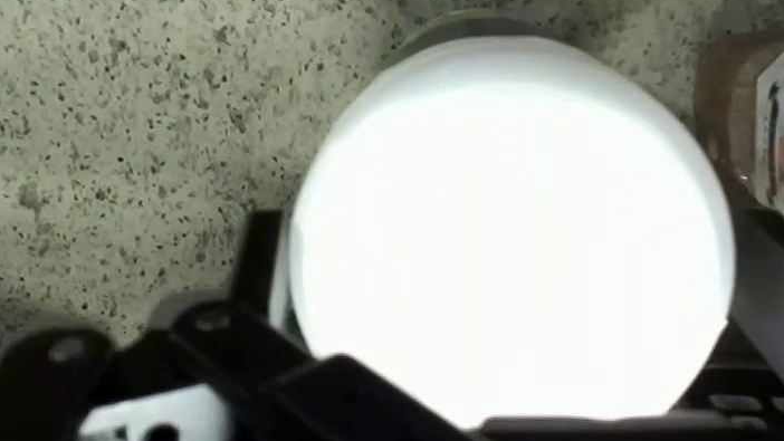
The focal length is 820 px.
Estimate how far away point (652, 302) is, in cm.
15.6
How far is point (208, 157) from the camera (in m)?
0.377
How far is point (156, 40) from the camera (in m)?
0.368
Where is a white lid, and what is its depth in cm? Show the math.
Pixel: (513, 236)
Edge pixels: (325, 142), (718, 336)
Apparent size = √((718 - 325)² + (336 - 142)²) = 438 px
Actual size ≈ 8.3 cm
Distance = focal length × actual size / apparent size = 820 × 8.3 / 438 = 15.5 cm
